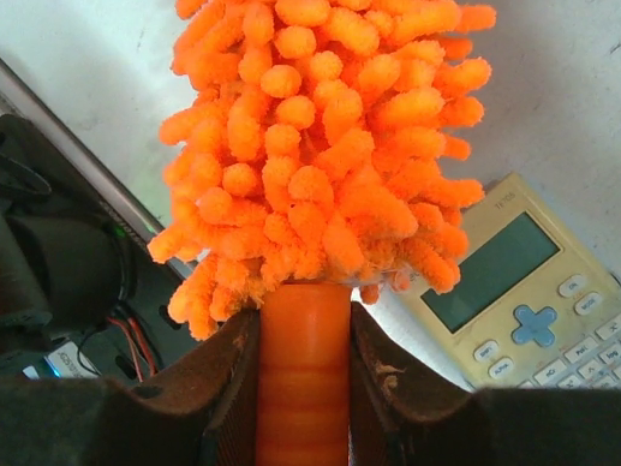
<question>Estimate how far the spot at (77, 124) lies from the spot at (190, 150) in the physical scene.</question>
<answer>Approximately 7.6 in</answer>
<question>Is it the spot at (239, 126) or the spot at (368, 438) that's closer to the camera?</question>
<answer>The spot at (368, 438)</answer>
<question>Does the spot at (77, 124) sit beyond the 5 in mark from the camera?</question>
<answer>Yep</answer>
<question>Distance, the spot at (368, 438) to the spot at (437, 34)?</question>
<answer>Approximately 4.2 in</answer>
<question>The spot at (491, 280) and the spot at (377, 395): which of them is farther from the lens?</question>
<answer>The spot at (491, 280)</answer>
